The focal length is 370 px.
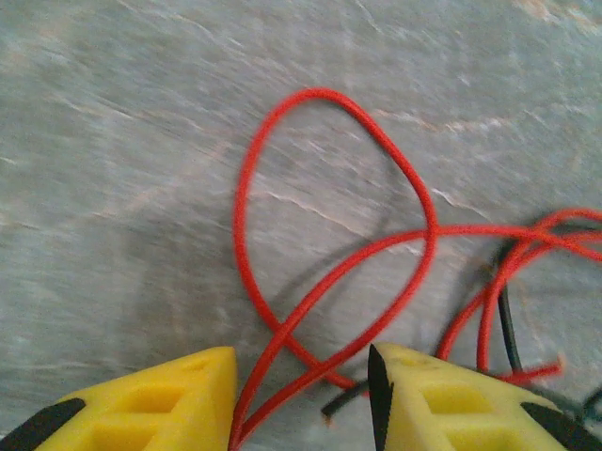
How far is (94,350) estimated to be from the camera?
9.4 centimetres

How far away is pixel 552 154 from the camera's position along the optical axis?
0.138 m

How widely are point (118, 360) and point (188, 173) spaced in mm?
52

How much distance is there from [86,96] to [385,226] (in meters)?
0.092

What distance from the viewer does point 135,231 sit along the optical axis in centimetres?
9.7

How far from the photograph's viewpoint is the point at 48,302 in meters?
0.091

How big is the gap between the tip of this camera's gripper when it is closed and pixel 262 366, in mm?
16

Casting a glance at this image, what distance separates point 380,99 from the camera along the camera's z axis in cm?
11.9

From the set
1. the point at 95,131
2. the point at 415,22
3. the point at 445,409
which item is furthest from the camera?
the point at 415,22

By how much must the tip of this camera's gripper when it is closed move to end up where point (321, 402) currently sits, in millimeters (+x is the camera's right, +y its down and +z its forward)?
(6, 18, 16)

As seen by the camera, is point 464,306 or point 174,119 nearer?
point 174,119

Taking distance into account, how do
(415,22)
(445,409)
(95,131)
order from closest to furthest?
1. (445,409)
2. (95,131)
3. (415,22)

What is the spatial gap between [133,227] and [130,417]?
5.1 centimetres

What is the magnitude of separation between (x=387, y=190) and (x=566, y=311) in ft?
0.283

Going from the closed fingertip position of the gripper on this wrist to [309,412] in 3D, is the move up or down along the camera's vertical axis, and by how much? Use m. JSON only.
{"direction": "down", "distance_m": 0.020}

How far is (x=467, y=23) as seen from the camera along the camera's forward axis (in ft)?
0.425

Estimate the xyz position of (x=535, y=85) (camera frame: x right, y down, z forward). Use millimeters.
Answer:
(89, -53, 137)

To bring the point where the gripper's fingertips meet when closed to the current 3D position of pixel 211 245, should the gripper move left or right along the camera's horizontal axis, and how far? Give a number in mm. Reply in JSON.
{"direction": "left", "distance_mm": 25}

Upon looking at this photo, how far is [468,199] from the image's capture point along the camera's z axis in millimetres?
127

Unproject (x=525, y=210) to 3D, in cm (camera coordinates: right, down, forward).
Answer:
(8.3, -0.6, 13.3)

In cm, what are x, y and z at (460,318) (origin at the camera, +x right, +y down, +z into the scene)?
(5.5, 3.1, 12.3)

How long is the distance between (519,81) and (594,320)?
0.095m

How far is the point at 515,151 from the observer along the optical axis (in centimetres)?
13.3

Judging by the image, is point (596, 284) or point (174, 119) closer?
point (174, 119)

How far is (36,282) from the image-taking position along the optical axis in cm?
9.1

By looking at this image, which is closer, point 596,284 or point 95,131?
point 95,131

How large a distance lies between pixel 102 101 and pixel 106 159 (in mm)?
15
